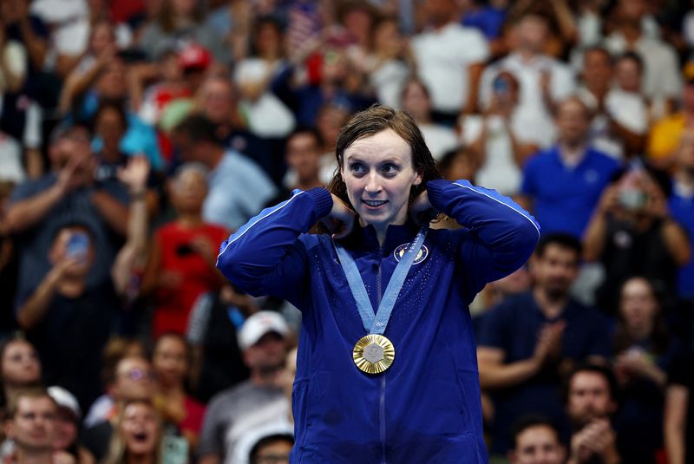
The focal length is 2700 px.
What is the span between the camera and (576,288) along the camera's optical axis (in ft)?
61.1

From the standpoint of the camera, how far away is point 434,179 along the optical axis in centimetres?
855

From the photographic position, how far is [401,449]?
308 inches

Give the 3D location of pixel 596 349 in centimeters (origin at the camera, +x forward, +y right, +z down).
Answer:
(1631, 151, 71)

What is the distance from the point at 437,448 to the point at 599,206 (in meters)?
11.6

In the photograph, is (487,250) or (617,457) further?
(617,457)

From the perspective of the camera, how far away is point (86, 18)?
2722cm

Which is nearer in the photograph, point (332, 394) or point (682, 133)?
point (332, 394)

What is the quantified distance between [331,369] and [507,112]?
13962 millimetres

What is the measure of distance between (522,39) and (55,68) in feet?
16.0

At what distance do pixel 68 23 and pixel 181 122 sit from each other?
6.22 m

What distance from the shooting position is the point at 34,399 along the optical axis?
1457 cm

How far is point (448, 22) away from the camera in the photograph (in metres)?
26.3

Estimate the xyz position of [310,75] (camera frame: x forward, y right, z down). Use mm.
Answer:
(24547, -336, -1422)

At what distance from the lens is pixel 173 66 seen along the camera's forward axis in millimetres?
24625

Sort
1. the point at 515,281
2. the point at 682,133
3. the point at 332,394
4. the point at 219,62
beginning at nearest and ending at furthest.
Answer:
the point at 332,394
the point at 515,281
the point at 682,133
the point at 219,62

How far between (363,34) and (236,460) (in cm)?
1128

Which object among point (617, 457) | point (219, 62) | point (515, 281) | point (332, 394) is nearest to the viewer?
point (332, 394)

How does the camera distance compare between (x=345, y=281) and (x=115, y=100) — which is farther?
(x=115, y=100)

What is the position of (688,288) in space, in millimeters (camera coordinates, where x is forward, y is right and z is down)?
(18578, 2353, 389)

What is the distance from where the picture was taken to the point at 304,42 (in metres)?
26.1

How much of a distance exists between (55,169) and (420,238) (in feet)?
39.4

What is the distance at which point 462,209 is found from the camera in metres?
8.12
